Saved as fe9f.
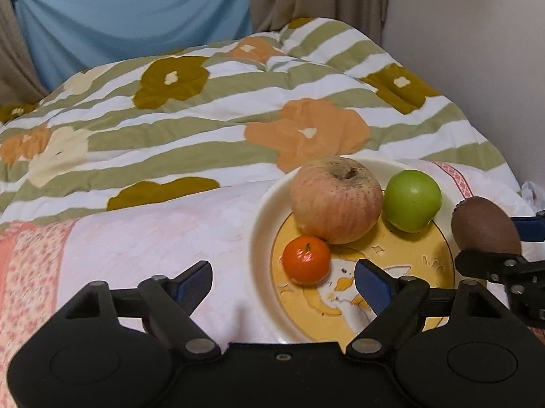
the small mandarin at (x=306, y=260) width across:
3.6 cm
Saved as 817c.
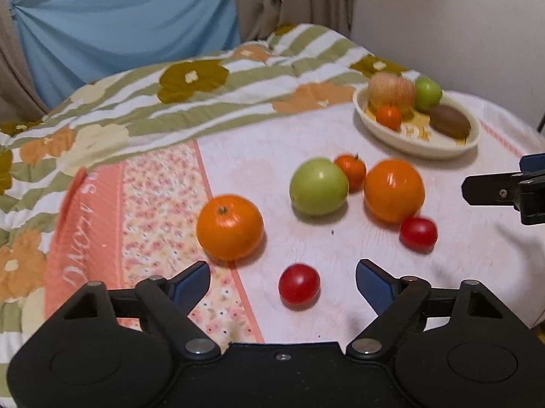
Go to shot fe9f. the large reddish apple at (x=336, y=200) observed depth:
19.2 cm
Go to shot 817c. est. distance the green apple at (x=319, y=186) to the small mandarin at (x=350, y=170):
5.1 cm
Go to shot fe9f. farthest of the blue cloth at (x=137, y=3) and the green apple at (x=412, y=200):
the blue cloth
